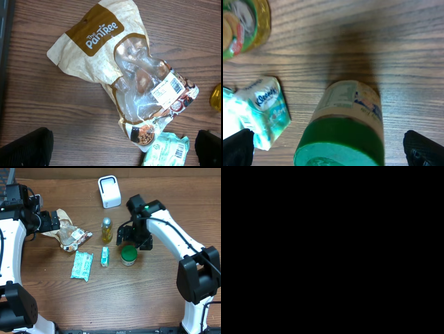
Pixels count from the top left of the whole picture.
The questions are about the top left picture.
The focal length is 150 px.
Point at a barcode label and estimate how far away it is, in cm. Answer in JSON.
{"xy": [169, 89], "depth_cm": 23.5}
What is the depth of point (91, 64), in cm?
20.3
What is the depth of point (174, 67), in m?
0.275
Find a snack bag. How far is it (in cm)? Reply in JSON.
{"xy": [108, 55], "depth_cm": 20.6}
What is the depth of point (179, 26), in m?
0.270
